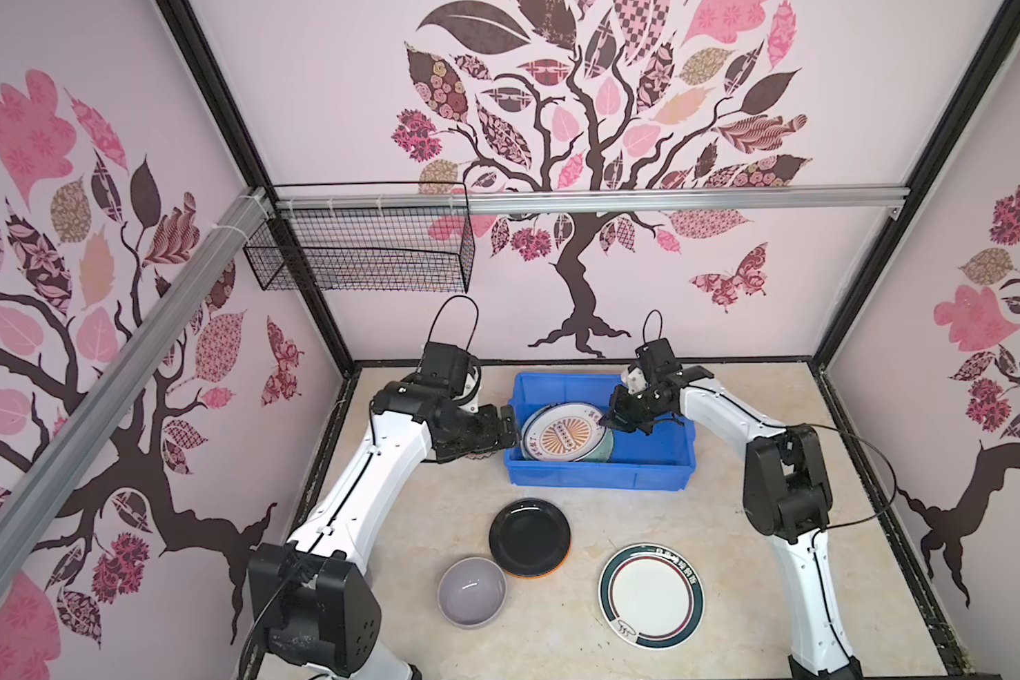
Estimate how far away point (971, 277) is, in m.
0.828
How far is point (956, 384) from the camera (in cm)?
85.8
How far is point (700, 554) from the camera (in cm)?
92.3
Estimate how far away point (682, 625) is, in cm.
83.5
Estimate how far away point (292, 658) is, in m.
0.465
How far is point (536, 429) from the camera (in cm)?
106.5
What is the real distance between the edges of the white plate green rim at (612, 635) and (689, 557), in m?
0.191
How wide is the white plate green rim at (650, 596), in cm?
17.5
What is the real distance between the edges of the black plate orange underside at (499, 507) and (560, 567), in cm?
15.6
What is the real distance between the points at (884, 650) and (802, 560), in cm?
36.2
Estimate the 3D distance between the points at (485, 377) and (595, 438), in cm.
34.7
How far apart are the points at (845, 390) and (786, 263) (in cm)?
34.9
